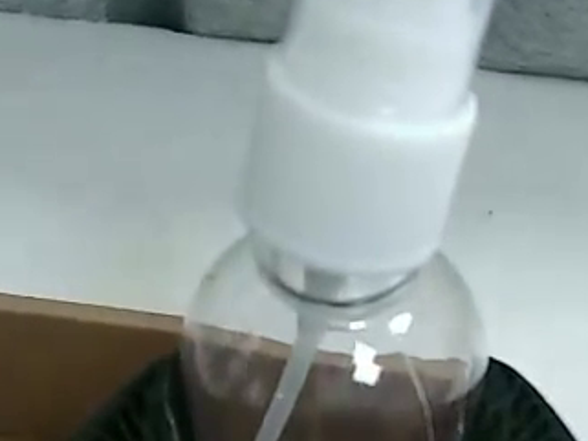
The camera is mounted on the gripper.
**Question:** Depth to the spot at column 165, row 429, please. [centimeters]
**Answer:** 12.1 cm.

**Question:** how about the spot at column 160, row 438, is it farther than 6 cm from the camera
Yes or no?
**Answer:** Yes.

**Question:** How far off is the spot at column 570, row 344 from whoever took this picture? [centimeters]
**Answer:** 21.9 cm.

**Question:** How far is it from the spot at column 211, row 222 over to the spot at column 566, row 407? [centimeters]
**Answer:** 11.8 cm.

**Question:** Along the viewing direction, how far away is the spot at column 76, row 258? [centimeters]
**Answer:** 24.9 cm.

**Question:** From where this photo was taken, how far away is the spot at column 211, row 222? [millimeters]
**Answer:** 256 mm.

